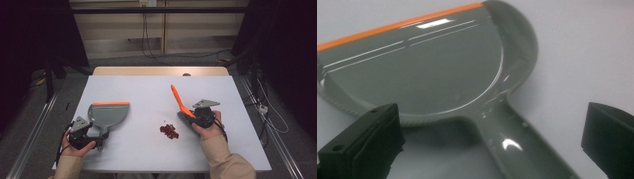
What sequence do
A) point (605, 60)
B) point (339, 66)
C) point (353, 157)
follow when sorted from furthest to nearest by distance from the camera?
point (605, 60) → point (339, 66) → point (353, 157)

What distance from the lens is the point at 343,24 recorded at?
22.1cm

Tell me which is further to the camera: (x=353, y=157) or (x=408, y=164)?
(x=408, y=164)

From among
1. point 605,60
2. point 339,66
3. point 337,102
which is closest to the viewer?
point 337,102

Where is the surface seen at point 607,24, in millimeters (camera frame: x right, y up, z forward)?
(151, 74, 245)

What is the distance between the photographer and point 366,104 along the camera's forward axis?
155 mm

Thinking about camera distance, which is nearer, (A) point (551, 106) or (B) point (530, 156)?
(B) point (530, 156)

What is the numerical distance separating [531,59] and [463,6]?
10.0 centimetres

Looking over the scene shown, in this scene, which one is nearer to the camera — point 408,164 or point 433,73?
point 408,164

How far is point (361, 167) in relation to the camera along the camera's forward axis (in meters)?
0.061

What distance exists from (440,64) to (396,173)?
0.317 ft

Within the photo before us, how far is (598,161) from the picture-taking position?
0.083 meters

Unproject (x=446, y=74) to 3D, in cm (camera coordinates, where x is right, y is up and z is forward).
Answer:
(-2.5, 1.3, 17.9)

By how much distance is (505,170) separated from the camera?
5.15 inches

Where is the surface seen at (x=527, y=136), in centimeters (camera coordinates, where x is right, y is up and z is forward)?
(3.7, -3.4, 14.7)

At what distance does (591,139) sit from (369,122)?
0.288ft

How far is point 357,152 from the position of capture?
2.38 inches

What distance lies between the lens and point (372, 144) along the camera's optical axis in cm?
6.8

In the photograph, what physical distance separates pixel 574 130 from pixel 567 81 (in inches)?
1.93

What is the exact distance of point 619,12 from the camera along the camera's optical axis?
0.863ft

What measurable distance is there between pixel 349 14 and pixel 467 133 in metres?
0.198

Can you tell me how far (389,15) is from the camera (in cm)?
23.5

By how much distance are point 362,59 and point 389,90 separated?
0.046 meters
